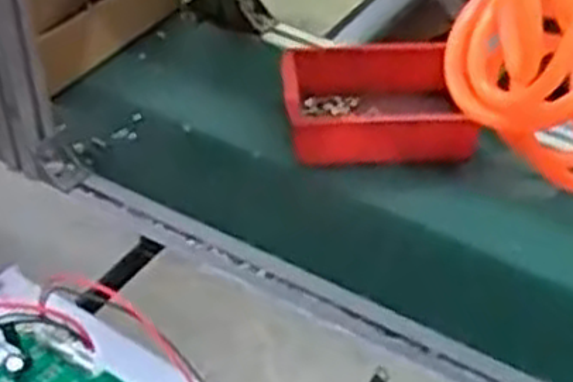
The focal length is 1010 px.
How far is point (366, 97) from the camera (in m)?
1.02
